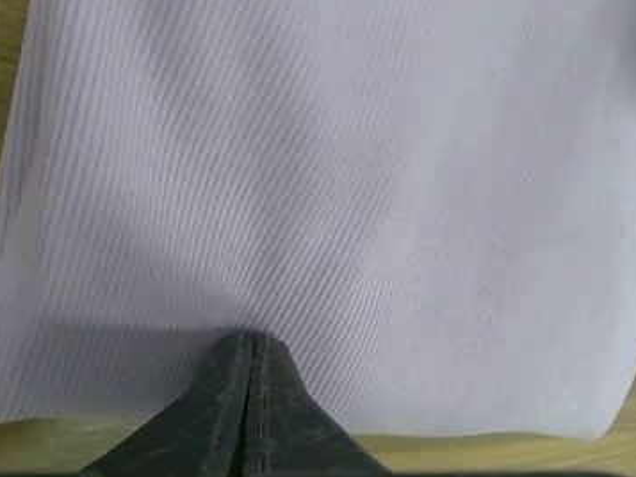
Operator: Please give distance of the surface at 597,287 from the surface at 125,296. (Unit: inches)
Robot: ~6.1 inches
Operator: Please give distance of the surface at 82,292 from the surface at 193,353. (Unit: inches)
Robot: ~1.1 inches
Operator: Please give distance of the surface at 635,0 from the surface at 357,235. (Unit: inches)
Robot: ~4.0 inches
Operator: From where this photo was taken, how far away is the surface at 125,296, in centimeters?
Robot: ~13.4 centimeters
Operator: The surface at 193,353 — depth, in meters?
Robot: ~0.147 meters
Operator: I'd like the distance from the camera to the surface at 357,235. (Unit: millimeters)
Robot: ~161 millimeters
